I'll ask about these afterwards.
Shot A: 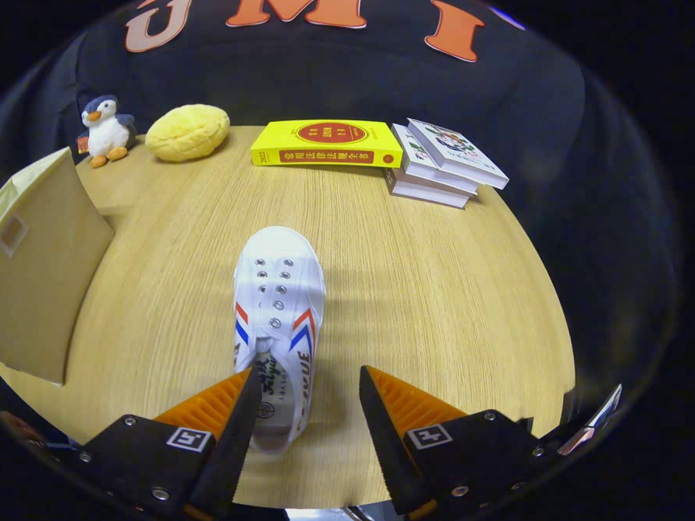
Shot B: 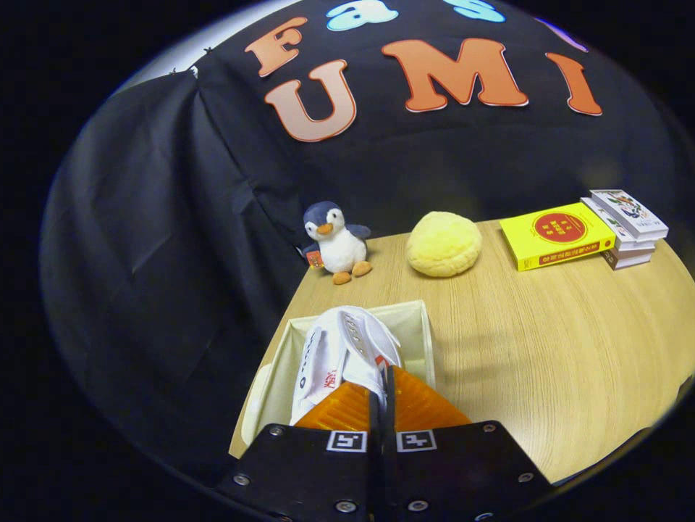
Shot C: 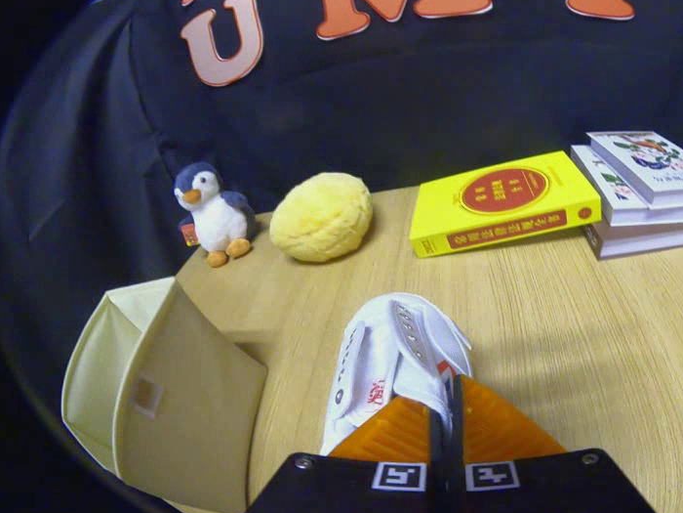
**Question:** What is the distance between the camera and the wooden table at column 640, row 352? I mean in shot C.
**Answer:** Approximately 197 mm

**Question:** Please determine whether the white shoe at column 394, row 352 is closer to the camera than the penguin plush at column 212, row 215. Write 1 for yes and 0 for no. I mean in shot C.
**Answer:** 1

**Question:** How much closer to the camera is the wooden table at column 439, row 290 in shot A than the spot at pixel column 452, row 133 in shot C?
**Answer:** 256 mm

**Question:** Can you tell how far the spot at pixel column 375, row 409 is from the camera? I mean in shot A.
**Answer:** Approximately 107 mm

